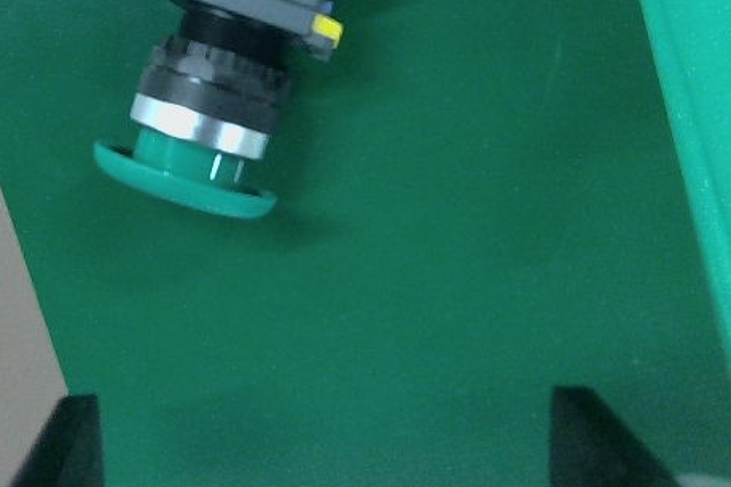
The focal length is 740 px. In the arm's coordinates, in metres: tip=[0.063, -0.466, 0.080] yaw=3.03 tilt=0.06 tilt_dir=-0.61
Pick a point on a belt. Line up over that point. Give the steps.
Belt: at (504, 268)
Spot straight below the gripper: (320, 385)
Gap right in the image ≈ 0.042 m
Gap up in the image ≈ 0.029 m
Image right, in the arm's axes = (cos(yaw), sin(yaw)) = (cos(3.03), sin(3.03)) = (-0.994, 0.111)
Image up, in the arm's axes = (-sin(yaw), cos(yaw)) = (-0.111, -0.994)
Move = gap right * image right + gap up * image up = 0.042 * (-0.994, 0.111) + 0.029 * (-0.111, -0.994) = (-0.045, -0.024) m
Goal = tip + move = (0.063, -0.466) + (-0.045, -0.024) = (0.018, -0.490) m
Length of the move = sqrt((-0.045)^2 + (-0.024)^2) = 0.051 m
Lined up before the move (within 0.02 m)? 0.051 >= 0.02, so no
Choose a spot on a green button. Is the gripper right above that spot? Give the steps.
Green button: at (233, 31)
Spot straight below the gripper: (320, 385)
Gap right in the image ≈ -0.017 m
Gap up in the image ≈ 0.082 m
Image right, in the arm's axes = (cos(yaw), sin(yaw)) = (cos(3.03), sin(3.03)) = (-0.994, 0.111)
Image up, in the arm's axes = (-sin(yaw), cos(yaw)) = (-0.111, -0.994)
Move = gap right * image right + gap up * image up = -0.017 * (-0.994, 0.111) + 0.082 * (-0.111, -0.994) = (0.008, -0.083) m
Goal = tip + move = (0.063, -0.466) + (0.008, -0.083) = (0.071, -0.549) m
Length of the move = sqrt(0.008^2 + (-0.083)^2) = 0.083 m
Lined up (within 0.02 m)? 0.083 >= 0.02, so no
